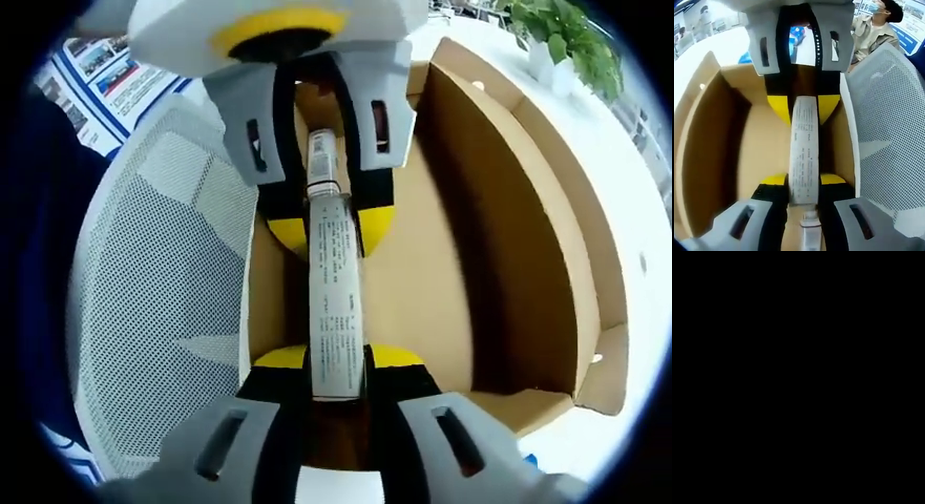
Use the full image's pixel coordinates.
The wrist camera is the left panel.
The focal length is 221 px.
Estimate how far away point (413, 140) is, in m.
0.221
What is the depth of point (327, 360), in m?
0.101
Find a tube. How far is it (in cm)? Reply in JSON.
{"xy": [336, 304], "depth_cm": 11.3}
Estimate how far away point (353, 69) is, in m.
0.068
